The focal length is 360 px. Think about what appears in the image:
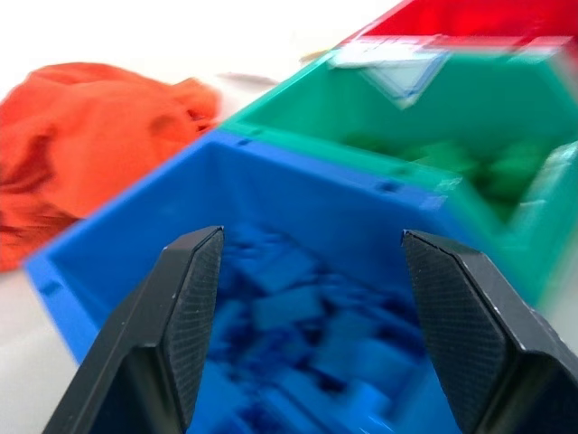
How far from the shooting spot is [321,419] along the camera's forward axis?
139 mm

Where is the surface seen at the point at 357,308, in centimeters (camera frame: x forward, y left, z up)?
(18.5, -3.6, -4.7)

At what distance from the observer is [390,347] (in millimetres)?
158

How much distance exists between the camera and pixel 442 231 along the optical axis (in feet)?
0.429

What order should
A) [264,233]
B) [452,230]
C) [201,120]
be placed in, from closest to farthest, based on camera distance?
[452,230]
[264,233]
[201,120]

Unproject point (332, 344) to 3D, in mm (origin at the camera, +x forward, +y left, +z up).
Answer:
(174, -22, -61)

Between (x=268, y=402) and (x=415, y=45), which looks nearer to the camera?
(x=268, y=402)

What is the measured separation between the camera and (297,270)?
0.703 feet

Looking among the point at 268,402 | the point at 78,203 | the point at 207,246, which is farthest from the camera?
the point at 78,203

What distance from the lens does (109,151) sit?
0.898 ft

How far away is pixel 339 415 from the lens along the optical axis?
13.8cm

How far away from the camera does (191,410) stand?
0.071 metres

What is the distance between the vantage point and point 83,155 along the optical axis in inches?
10.88

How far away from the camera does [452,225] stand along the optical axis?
13.1 cm

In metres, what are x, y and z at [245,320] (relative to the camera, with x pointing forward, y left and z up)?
(0.199, 0.024, -0.057)

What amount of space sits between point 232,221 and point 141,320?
0.187 meters

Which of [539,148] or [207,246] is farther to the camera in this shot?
[539,148]

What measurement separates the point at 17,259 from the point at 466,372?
37.6cm

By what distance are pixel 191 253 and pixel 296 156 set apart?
0.117 metres

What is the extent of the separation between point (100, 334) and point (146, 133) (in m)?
0.234

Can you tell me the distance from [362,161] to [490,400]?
0.120m

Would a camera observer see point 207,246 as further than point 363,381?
No

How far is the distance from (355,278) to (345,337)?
1.52 inches
